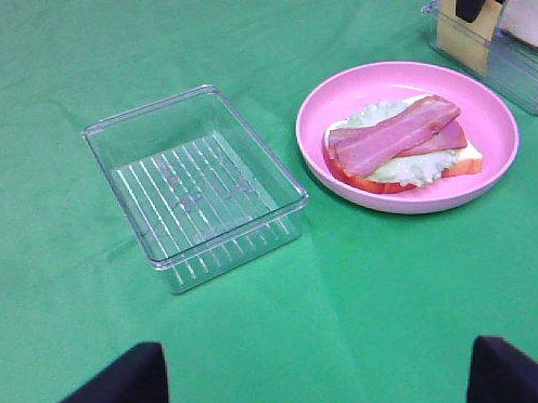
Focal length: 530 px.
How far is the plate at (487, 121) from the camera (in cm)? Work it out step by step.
True size: about 20.9 cm
Edge pixels: (297, 137), (519, 137)
Size in the image = 519 - 297 = 222 px
Distance = focal length * true size / size in the image = 530 * 20.9 / 222 = 49.9 cm
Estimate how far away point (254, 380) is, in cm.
38.2
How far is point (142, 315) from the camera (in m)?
0.419
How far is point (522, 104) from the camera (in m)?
0.581
